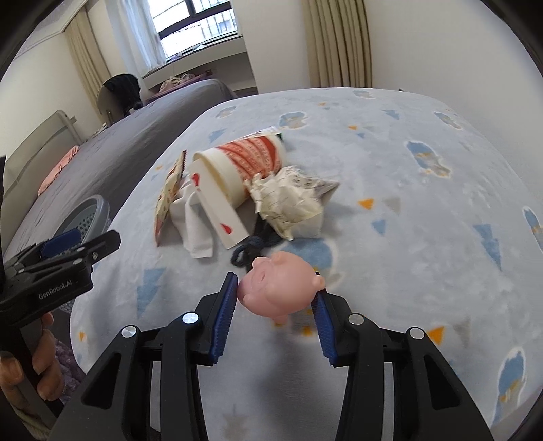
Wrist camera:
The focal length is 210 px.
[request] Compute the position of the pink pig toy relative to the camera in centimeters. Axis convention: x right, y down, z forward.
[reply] (0.4, 2.5, 9.6)
